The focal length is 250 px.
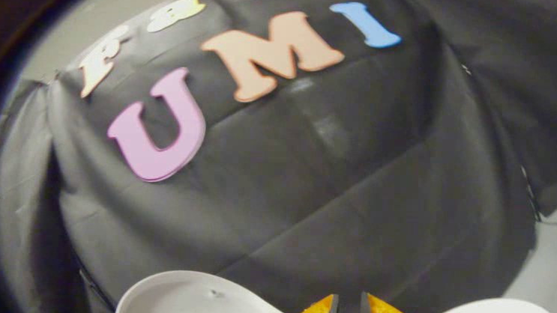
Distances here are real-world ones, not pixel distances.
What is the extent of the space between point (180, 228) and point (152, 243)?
108 millimetres

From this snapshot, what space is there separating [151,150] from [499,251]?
1.231m

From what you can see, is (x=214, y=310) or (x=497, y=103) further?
(x=497, y=103)

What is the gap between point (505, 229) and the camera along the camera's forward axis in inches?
22.52

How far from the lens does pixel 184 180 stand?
62.7cm

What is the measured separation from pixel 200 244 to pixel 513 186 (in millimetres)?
1116

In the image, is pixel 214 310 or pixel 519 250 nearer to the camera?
pixel 214 310

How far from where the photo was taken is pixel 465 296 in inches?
20.48

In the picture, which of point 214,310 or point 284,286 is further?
point 284,286

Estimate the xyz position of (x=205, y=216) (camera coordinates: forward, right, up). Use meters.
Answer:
(0.605, -0.198, -0.166)

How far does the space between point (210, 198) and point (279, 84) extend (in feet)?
1.275

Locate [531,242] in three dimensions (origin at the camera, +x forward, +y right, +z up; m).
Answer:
(0.549, 1.043, -0.369)

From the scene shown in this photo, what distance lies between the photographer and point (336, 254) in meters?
0.579

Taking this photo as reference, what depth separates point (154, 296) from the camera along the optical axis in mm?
255

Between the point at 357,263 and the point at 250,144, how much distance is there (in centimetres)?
46.0

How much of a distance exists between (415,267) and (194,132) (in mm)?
774

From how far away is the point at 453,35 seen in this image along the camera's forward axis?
0.746 m

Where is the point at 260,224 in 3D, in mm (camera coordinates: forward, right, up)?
(601, -51, -191)

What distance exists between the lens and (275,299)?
54.7 cm

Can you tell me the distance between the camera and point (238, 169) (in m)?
0.631

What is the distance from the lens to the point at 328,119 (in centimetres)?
65.6
